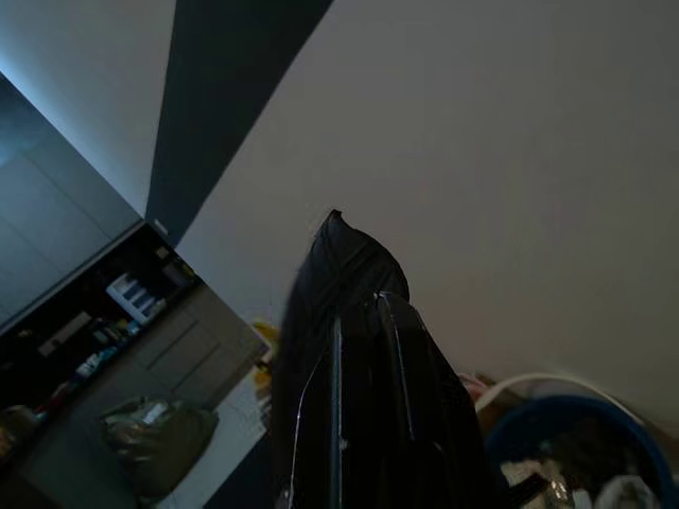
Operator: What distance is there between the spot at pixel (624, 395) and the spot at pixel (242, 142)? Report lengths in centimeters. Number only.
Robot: 73.5
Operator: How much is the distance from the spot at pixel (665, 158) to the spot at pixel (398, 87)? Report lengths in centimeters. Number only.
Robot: 25.8
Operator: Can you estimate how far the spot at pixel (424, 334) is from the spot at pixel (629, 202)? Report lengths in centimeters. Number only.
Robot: 41.1
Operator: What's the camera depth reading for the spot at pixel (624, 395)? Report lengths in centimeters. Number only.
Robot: 58.5
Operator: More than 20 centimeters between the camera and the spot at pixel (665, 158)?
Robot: yes
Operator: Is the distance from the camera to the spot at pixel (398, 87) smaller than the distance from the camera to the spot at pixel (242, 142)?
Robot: yes
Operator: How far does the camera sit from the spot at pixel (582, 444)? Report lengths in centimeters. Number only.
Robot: 61.0
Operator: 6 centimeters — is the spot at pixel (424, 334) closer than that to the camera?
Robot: no
